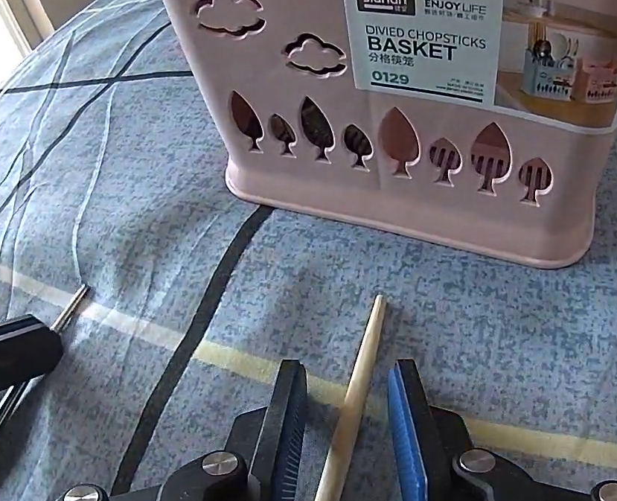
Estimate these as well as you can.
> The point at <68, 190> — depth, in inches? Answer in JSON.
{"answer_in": 8.4}
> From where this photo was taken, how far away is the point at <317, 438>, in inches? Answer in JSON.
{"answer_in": 4.7}
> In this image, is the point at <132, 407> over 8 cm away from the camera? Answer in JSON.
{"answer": true}
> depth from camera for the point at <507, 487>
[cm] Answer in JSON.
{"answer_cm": 6.7}
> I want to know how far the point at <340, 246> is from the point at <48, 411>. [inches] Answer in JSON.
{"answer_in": 4.8}
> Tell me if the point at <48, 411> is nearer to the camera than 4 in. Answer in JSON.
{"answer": false}
